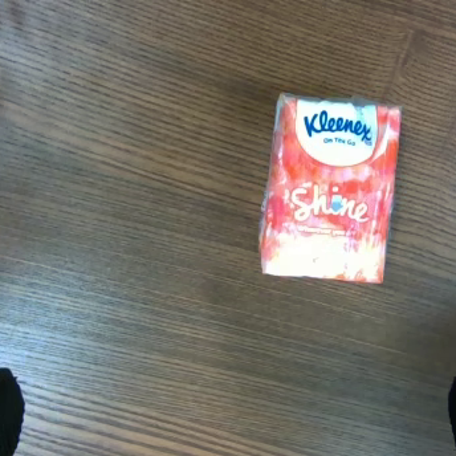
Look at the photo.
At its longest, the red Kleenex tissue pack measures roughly 7.3 centimetres.
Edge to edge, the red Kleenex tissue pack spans 5.1 centimetres.
